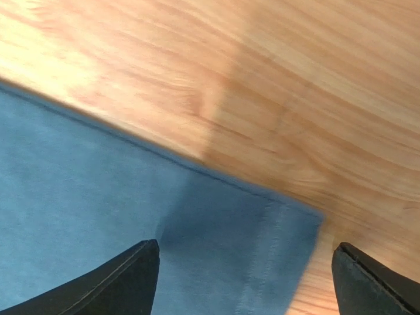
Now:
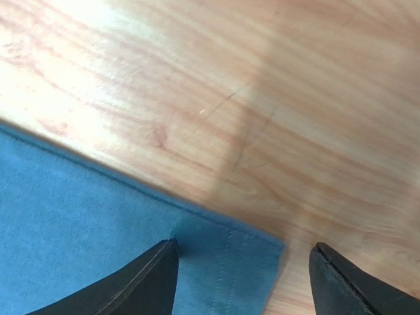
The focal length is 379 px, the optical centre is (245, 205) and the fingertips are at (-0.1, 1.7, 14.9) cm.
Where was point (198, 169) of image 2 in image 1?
[234, 138]
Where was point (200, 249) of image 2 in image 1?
[235, 222]
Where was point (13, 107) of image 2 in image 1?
[42, 76]
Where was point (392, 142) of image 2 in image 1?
out of view
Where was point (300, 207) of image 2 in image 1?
[340, 176]
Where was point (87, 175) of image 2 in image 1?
[119, 147]
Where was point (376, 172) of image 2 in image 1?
out of view
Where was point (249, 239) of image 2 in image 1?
[287, 210]
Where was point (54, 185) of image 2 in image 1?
[85, 157]
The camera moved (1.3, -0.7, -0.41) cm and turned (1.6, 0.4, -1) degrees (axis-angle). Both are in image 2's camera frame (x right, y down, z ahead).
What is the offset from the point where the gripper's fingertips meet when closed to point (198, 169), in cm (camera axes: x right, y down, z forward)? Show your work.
In image 1: (234, 138)
Lens distortion: small
With the camera's turn undone = (234, 138) rotated by (-1.6, -0.4, 1) degrees = (232, 149)
Parallax in x = 232 - 198 = 34 px
Pixels from centre = 232 - 245 = -13 px
Depth = (focal length * move right - pixels from centre * move ahead) / parallax = (379 * 1.3 - (-13) * (-0.41)) / 34 = (492.7 - 5.33) / 34 = 487.37 / 34 = 14.3 cm
Right of the camera = (x - centre x) * depth / focal length = (198 - 245) * 14.3 / 379 = -1.8 cm
Down from the camera = (y - centre y) * depth / focal length = (169 - 205) * 14.3 / 379 = -1.4 cm
From the fingertips = (right, down, depth) - fingertips = (-1.8, -1.4, 14.3) - (-0.1, 1.7, 14.9) = (-1.7, -3.1, -0.6) cm
Between the fingers? no
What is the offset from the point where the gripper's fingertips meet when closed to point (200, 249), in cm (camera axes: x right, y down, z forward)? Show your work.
In image 1: (235, 222)
Lens distortion: small
With the camera's turn undone = (235, 222) rotated by (-1.6, -0.4, 1) degrees = (232, 232)
Parallax in x = 232 - 200 = 32 px
Pixels from centre = 232 - 245 = -13 px
Depth = (focal length * move right - pixels from centre * move ahead) / parallax = (379 * 1.3 - (-13) * (-0.41)) / 32 = (492.7 - 5.33) / 32 = 487.37 / 32 = 15.2 cm
Right of the camera = (x - centre x) * depth / focal length = (200 - 245) * 15.2 / 379 = -1.8 cm
Down from the camera = (y - centre y) * depth / focal length = (249 - 205) * 15.2 / 379 = 1.8 cm
From the fingertips = (right, down, depth) - fingertips = (-1.8, 1.8, 15.2) - (-0.1, 1.7, 14.9) = (-1.7, 0.1, 0.3) cm
Between the fingers? yes
